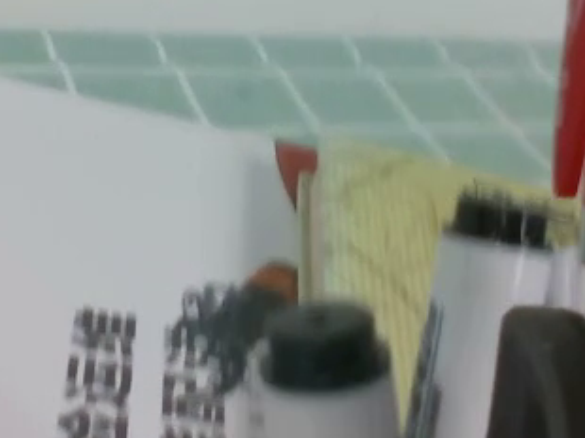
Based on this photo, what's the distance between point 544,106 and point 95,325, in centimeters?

Somewhere around 26.4 cm.

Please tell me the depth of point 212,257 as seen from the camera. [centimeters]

About 35.9 cm.

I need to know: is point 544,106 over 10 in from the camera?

Yes.

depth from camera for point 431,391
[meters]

The depth is 0.161 m.

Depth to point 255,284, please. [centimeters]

35.4 cm.

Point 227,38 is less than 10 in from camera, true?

No.

